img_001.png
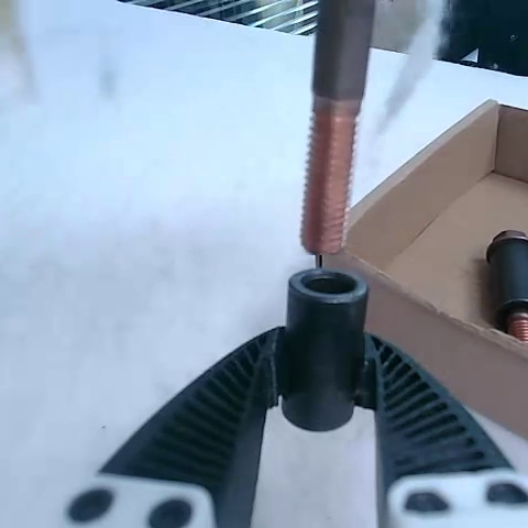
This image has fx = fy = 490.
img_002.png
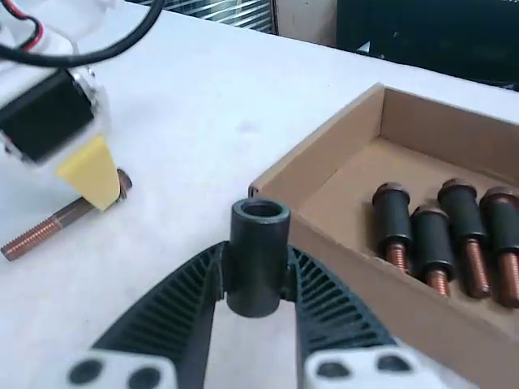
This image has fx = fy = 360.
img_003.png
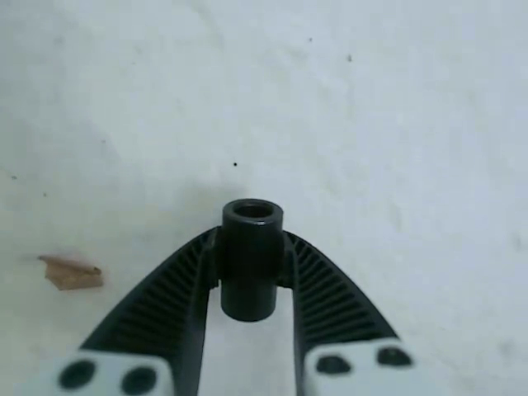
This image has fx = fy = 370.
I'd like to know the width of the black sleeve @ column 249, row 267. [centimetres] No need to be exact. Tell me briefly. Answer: The span of the black sleeve @ column 249, row 267 from edge to edge is 2 cm.
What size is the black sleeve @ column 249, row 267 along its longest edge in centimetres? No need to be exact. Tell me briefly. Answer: Tip to tip, the black sleeve @ column 249, row 267 measures about 4 cm.
